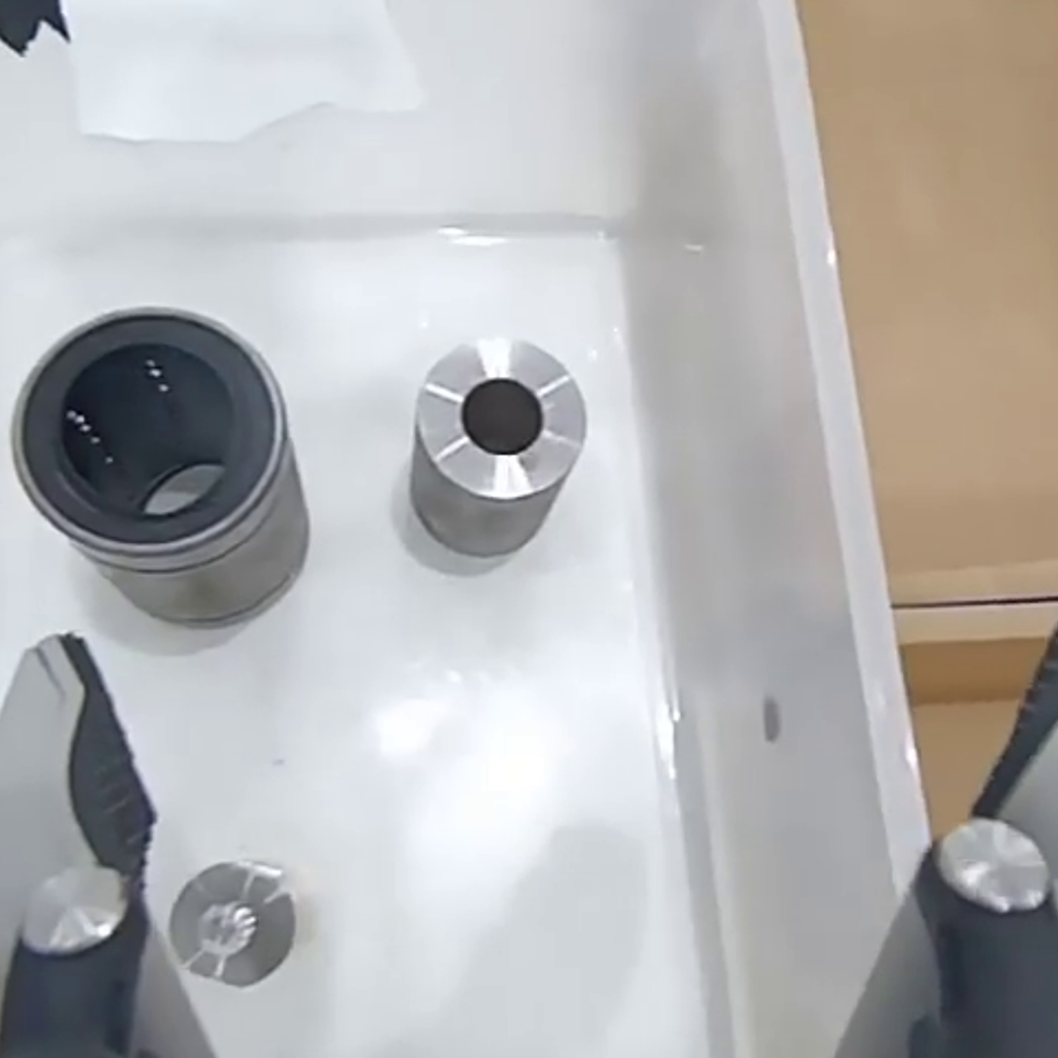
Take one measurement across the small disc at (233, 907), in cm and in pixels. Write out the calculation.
Physical span: about 2.4 cm
Edges: (233, 862), (233, 986)
Apparent span = 986 - 862 = 124 px
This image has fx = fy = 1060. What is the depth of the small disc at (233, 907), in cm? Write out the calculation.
Depth = focal length * physical span / apparent span = 1060 * 2.4 / 124 = 20.5 cm
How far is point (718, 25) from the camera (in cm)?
22.9
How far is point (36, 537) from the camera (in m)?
0.263
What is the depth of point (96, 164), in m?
0.255
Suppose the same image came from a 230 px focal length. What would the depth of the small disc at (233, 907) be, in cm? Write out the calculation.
Depth = focal length * physical span / apparent span = 230 * 2.4 / 124 = 4.5 cm
